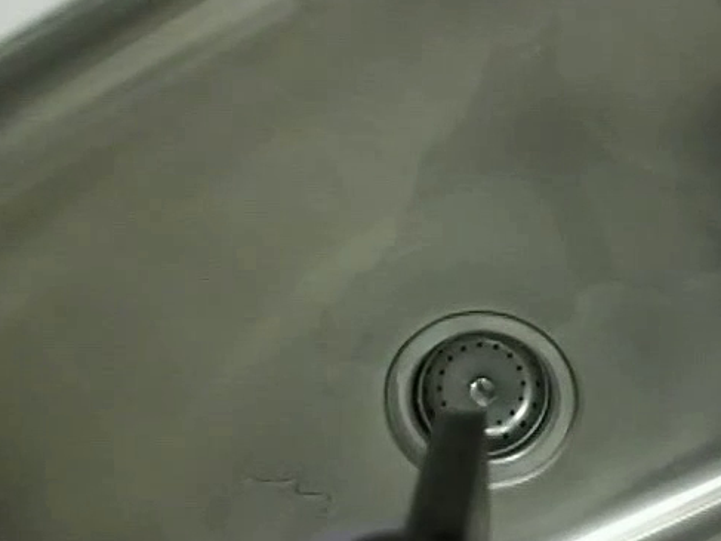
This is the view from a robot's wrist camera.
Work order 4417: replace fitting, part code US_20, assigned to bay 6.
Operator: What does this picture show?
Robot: It shows a view down into a metal sink with a round strainer in its drain and a dark, blurry, bar-shaped object in front of it.
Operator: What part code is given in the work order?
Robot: The part code is US_20.
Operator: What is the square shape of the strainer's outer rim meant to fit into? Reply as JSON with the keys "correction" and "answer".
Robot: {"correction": "The strainer's outer rim is round, not square.", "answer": "It fits into the sink's drain opening."}
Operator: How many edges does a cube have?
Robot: Twelve edges
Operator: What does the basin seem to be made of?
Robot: It seems to be made of stainless steel or a similar metal.
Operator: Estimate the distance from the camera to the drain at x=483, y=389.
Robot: 650 millimetres
